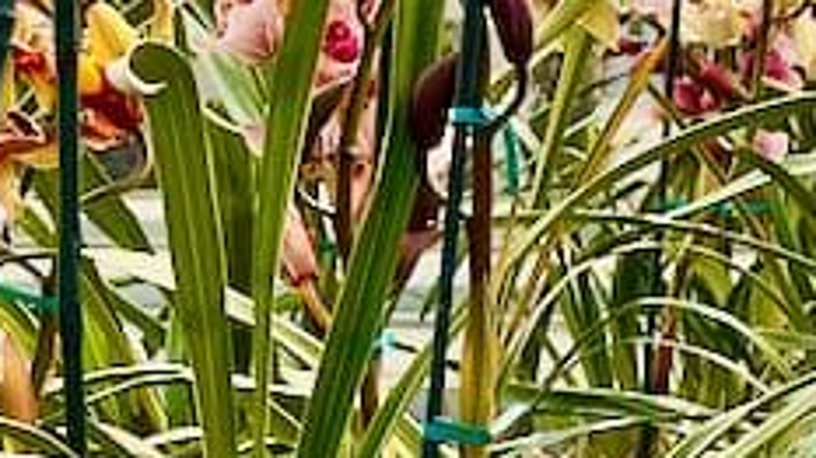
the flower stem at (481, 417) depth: 8.3 ft
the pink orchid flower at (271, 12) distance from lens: 9.3 ft
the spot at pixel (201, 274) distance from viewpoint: 8.0 ft
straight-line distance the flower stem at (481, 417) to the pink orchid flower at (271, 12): 1.3 ft
